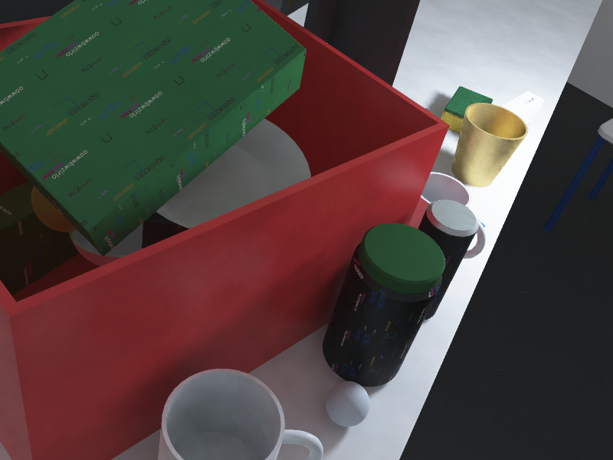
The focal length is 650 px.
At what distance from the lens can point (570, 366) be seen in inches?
77.39

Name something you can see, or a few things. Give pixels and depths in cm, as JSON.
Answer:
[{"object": "ball", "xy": [347, 403], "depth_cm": 56.3}, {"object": "cup", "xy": [484, 147], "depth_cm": 86.2}, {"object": "jar", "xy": [382, 303], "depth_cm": 54.2}]

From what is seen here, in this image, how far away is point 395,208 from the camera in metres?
0.613

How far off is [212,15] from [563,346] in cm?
182.0

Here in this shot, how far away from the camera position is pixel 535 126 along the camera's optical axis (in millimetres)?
1082

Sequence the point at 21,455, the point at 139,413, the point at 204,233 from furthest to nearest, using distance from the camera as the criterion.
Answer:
1. the point at 139,413
2. the point at 21,455
3. the point at 204,233

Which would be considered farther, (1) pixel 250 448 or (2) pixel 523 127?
(2) pixel 523 127

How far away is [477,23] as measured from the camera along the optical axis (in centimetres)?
137.0

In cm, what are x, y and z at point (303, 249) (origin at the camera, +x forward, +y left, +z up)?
(53.1, 0.3, -1.6)

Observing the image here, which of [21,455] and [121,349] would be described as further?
[21,455]

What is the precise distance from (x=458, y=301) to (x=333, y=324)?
0.197 metres

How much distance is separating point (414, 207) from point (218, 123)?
0.783 feet

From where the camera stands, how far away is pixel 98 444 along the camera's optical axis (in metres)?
0.492

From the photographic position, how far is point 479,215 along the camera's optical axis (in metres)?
0.867

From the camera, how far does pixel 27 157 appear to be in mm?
468

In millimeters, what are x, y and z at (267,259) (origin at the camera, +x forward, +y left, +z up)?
(500, 30, -23)

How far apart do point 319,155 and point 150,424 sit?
0.335 meters

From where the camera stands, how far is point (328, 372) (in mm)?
627
